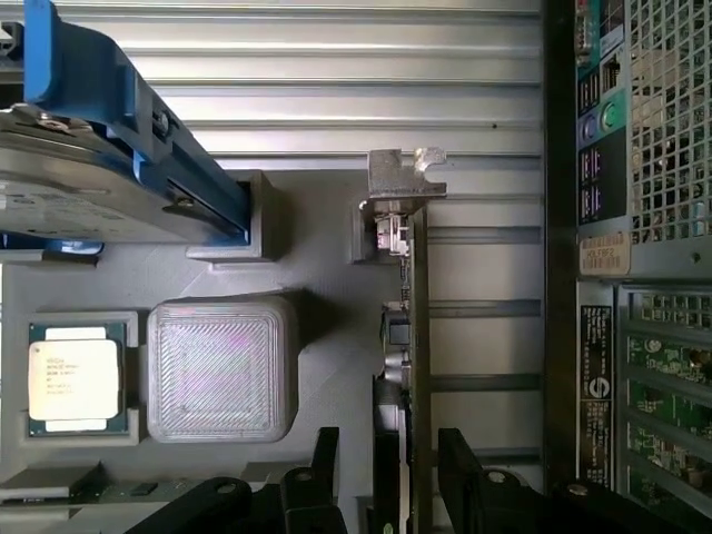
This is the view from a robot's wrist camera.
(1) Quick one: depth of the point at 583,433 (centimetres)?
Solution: Approximately 21.3 centimetres.
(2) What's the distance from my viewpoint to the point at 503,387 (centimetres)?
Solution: Approximately 22.9 centimetres.
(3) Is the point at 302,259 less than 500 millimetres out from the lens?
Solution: Yes.
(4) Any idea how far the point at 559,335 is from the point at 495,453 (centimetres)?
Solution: Approximately 7.0 centimetres.
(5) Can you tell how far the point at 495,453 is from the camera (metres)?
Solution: Approximately 0.228 metres.
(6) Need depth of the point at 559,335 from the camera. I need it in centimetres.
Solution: Approximately 21.6 centimetres.
